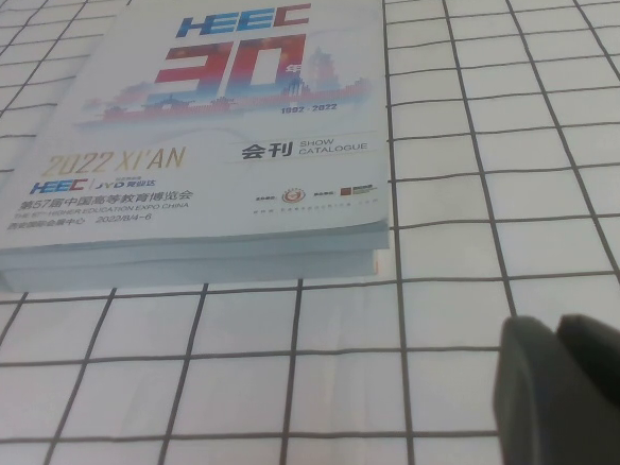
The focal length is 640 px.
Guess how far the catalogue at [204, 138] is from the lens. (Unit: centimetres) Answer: The catalogue at [204, 138] sits about 41.0 cm away.
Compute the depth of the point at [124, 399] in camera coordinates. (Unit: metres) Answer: The point at [124, 399] sits about 0.315 m away.
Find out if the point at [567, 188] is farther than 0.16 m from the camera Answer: yep
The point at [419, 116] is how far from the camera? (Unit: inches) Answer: Roughly 16.7 in from the viewpoint.
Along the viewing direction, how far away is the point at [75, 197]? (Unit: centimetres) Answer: 38.9 cm from the camera.
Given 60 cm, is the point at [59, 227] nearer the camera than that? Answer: yep
